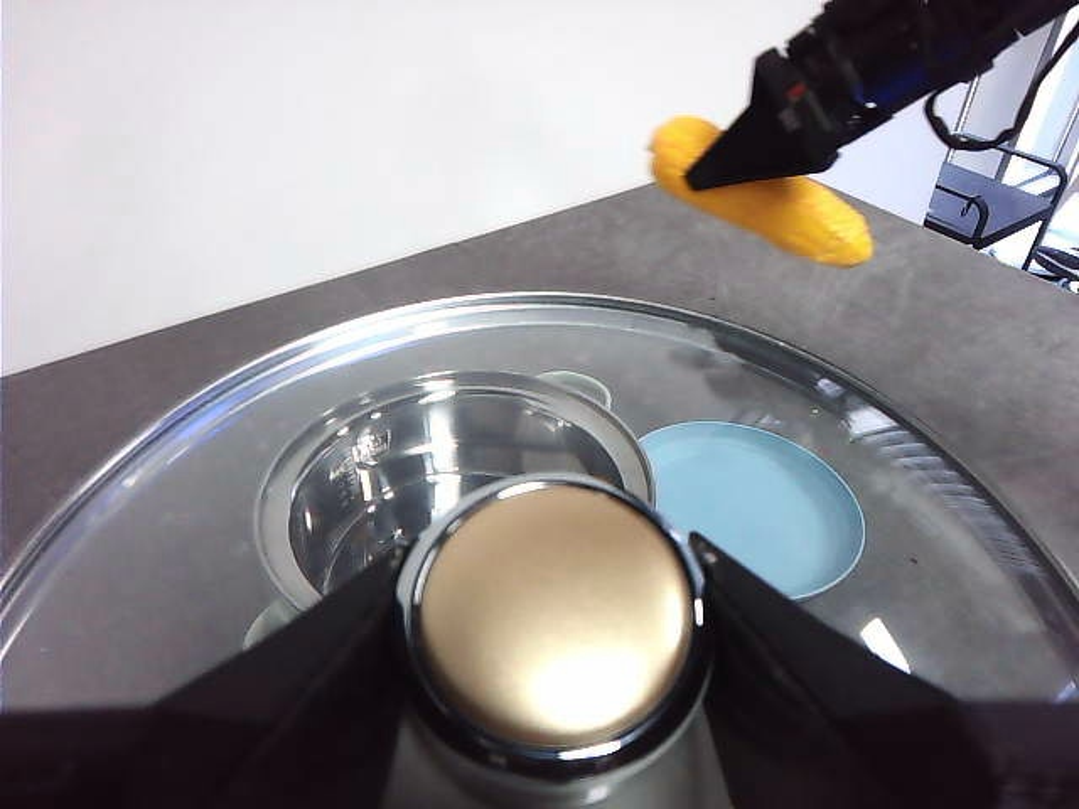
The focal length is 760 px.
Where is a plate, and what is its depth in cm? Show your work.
Pixel: (751, 508)
Endpoints: (648, 433), (858, 559)
Apparent size = √((858 − 648)² + (559 − 433)²) = 245 px
Real size ≈ 19.5 cm
Distance from the camera = focal length × real size ÷ apparent size = 760 × 19.5 ÷ 245 = 60.5 cm
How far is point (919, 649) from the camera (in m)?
0.54
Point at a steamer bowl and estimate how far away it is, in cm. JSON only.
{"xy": [440, 457], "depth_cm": 49.5}
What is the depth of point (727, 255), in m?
0.97
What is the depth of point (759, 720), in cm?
9.4
